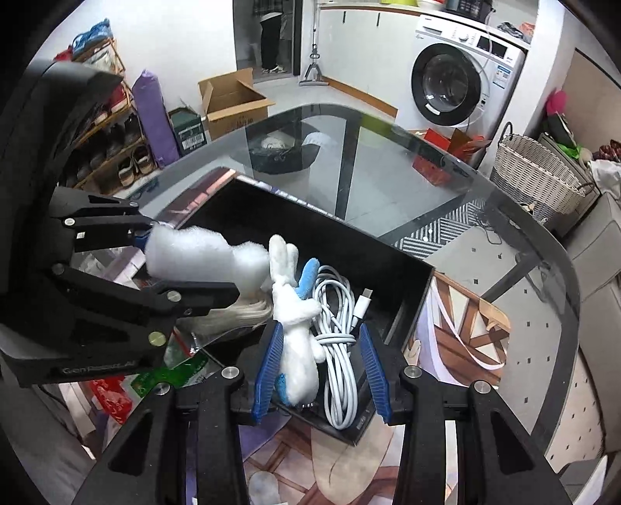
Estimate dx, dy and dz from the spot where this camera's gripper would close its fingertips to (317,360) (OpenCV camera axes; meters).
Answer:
(-0.004, 0.016, 0.001)

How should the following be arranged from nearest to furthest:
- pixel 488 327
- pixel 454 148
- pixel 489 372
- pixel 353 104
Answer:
pixel 489 372, pixel 488 327, pixel 454 148, pixel 353 104

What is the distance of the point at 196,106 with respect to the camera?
40.04 inches

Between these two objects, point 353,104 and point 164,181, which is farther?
point 353,104

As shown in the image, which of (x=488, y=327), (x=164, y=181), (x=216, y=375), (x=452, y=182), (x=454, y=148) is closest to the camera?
(x=216, y=375)

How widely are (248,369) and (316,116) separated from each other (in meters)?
0.542

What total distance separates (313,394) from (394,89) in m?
1.748

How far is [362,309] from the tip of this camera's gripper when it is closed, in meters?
0.052

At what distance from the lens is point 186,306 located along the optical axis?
10.4 cm

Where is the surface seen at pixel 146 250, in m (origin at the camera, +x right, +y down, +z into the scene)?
(-0.099, -0.011, 0.108)

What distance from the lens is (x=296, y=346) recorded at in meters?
0.129

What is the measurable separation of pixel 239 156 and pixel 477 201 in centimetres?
44.3

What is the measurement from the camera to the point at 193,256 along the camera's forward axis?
4.74 inches

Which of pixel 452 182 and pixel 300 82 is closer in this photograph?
pixel 452 182

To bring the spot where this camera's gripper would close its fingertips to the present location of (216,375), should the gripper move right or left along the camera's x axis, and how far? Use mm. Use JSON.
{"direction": "left", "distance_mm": 39}

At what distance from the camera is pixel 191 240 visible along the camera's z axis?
12.2cm

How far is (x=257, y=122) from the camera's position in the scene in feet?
1.298

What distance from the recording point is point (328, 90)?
1637 millimetres

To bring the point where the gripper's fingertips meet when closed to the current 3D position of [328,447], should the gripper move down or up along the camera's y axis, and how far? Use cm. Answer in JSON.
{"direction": "down", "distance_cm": 9.8}

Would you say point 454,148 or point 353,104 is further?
point 353,104

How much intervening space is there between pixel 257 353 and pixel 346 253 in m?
0.108

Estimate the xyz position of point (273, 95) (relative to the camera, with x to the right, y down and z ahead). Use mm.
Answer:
(-389, -1407, 1525)

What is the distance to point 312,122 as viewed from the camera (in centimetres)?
46.4

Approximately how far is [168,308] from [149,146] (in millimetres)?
1319

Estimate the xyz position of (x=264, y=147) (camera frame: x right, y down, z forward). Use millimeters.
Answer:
(-112, -238, 415)

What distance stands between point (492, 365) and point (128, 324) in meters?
0.278

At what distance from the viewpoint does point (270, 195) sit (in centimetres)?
17.6
